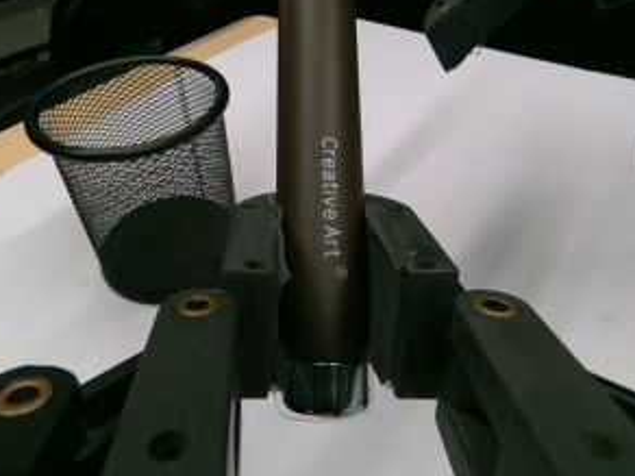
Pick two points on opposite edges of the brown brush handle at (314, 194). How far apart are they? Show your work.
True size ≈ 1.7 cm
Edge pixels: (277, 195), (364, 193)
Size in pixels = √((364 − 277)² + (195 − 193)²) = 87 px
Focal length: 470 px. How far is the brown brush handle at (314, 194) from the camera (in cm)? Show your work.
Depth = focal length × true size / size in pixels = 470 × 1.7 / 87 = 9.2 cm
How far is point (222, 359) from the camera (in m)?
0.06
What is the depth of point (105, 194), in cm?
20.4
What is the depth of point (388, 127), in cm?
36.7
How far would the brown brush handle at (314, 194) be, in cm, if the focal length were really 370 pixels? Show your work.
Depth = focal length × true size / size in pixels = 370 × 1.7 / 87 = 7.2 cm
